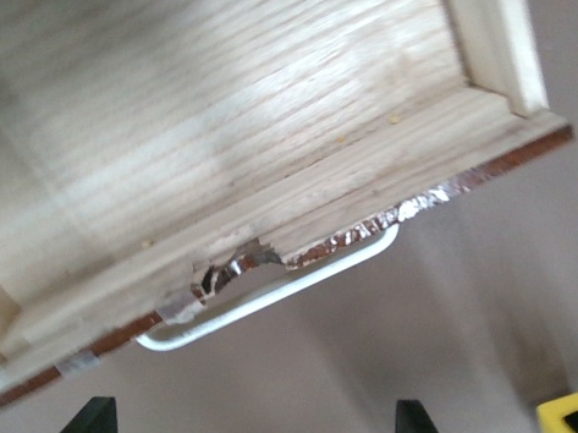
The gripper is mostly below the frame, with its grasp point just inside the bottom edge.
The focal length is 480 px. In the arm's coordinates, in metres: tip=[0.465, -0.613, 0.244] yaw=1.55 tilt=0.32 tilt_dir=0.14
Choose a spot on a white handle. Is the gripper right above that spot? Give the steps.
White handle: at (169, 338)
Spot straight below the gripper: (255, 199)
Offset right in the image ≈ -0.059 m
Offset up in the image ≈ -0.053 m
Image right, in the arm's axes = (cos(yaw), sin(yaw)) = (cos(1.55), sin(1.55)) = (0.021, 1.000)
Image up, in the arm's axes = (-sin(yaw), cos(yaw)) = (-1.000, 0.021)
Move = offset right × image right + offset up × image up = -0.059 × (0.021, 1.000) + (-0.053) × (-1.000, 0.021) = (0.052, -0.060) m
Target = tip + move = (0.465, -0.613) + (0.052, -0.060) = (0.517, -0.673) m
Distance to move = √(0.052² + (-0.060)²) = 0.079 m
Lined up (within 0.02 m)? 0.079 ≥ 0.02, so no
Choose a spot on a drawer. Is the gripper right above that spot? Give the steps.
Drawer: at (131, 126)
Spot straight below the gripper: (255, 199)
Offset right in the image ≈ -0.078 m
Offset up in the image ≈ 0.075 m
Image right, in the arm's axes = (cos(yaw), sin(yaw)) = (cos(1.55), sin(1.55)) = (0.021, 1.000)
Image up, in the arm's axes = (-sin(yaw), cos(yaw)) = (-1.000, 0.021)
Move = offset right × image right + offset up × image up = -0.078 × (0.021, 1.000) + 0.075 × (-1.000, 0.021) = (-0.077, -0.076) m
Target = tip + move = (0.465, -0.613) + (-0.077, -0.076) = (0.388, -0.689) m
Distance to move = √((-0.077)² + (-0.076)²) = 0.108 m
Lined up (within 0.02 m)? 0.108 ≥ 0.02, so no
